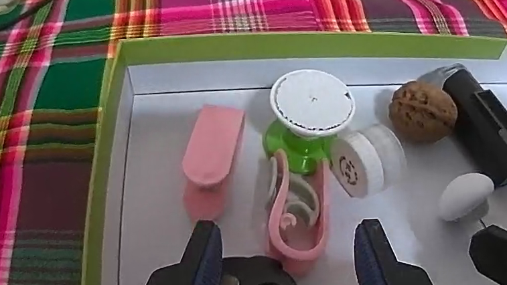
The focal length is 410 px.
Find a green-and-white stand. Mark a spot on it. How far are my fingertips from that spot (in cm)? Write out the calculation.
Where the fingertips would meet: at (285, 233), depth ≈ 13.1 cm
Green-and-white stand: at (310, 107), depth ≈ 15.8 cm
Ahead = object depth − fingertip depth = 15.8 − 13.1 = 2.7 cm
Right of the fingertips ≈ 0.9 cm
Down from the fingertips ≈ -4.2 cm
Distance = √(ahead² + right² + down²) = √(2.7² + 0.9² + (-4.2)²) = 5.1 cm
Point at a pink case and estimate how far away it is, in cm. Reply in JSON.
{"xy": [213, 147], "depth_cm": 15.1}
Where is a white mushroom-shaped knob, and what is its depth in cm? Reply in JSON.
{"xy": [464, 197], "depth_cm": 15.2}
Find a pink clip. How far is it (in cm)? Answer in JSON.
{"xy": [297, 221], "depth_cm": 14.6}
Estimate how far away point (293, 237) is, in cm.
14.3
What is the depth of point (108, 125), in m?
0.147
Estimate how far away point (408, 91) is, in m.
0.183
